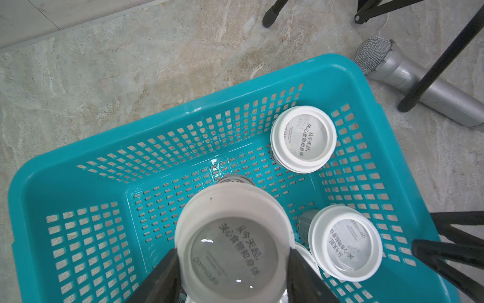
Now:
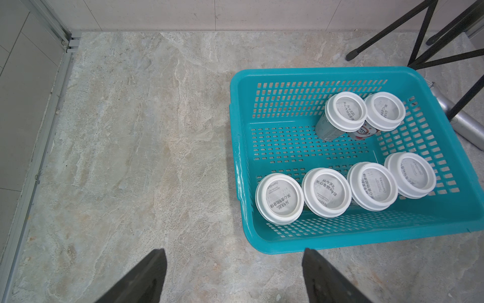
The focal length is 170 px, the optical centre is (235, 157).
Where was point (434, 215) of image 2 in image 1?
[382, 295]
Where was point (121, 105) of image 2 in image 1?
out of view
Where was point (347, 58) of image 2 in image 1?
[265, 23]
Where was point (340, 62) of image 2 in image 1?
[256, 33]
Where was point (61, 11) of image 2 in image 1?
out of view
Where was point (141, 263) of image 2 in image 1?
on the gripper
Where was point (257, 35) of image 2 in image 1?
[119, 22]
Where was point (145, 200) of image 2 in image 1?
out of view
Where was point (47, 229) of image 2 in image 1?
out of view
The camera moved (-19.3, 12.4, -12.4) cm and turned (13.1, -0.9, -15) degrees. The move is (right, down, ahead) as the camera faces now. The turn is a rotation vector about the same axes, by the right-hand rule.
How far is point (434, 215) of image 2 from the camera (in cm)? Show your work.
Same point in image 1: (382, 295)
Lens distortion: small, but non-square pixels can throw off triangulation
Depth by eye ≈ 26.0 cm
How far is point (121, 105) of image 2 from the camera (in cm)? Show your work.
Same point in image 1: out of view, so can't triangulate
Depth by eye ≈ 36.2 cm
